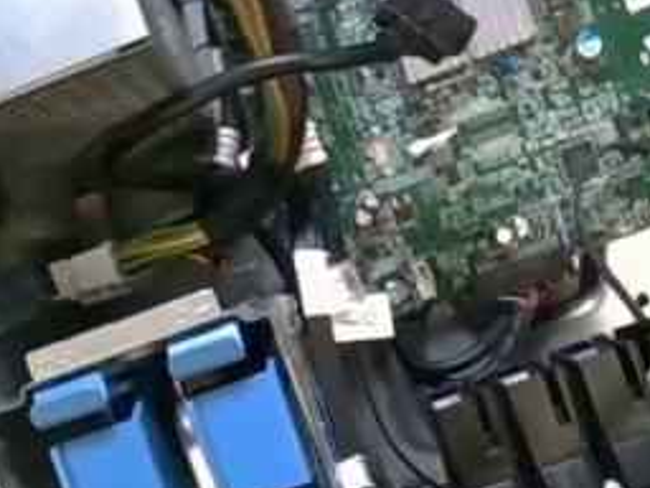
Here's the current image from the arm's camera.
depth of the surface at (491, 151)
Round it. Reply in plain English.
From where the picture was taken, the surface at (491, 151) is about 35 cm away.
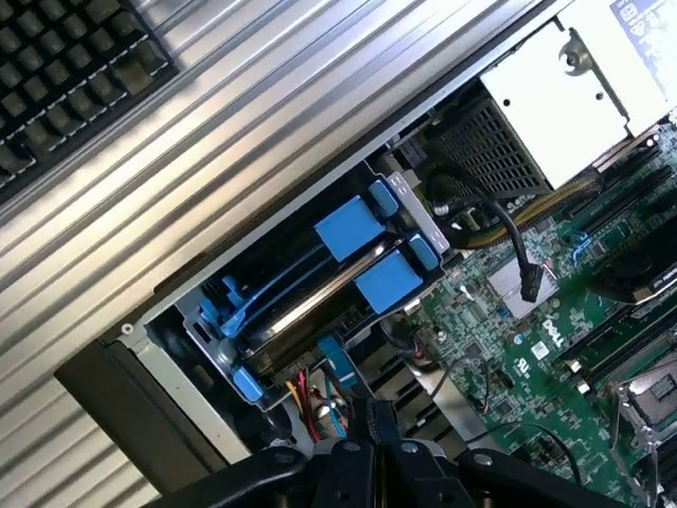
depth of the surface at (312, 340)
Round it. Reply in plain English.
From where the picture was taken, the surface at (312, 340) is about 20 cm away.
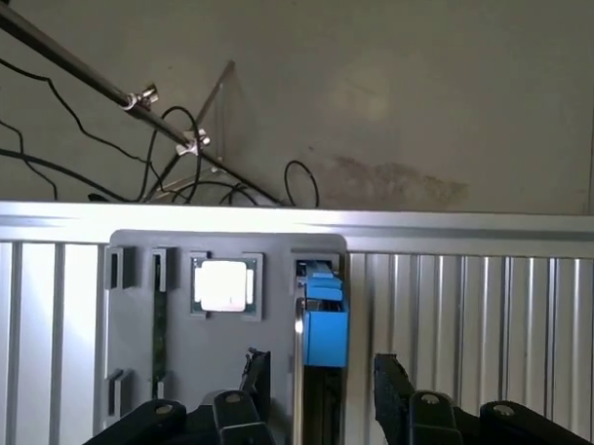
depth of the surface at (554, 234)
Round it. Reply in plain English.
From where the picture was taken, the surface at (554, 234) is about 34 cm away.
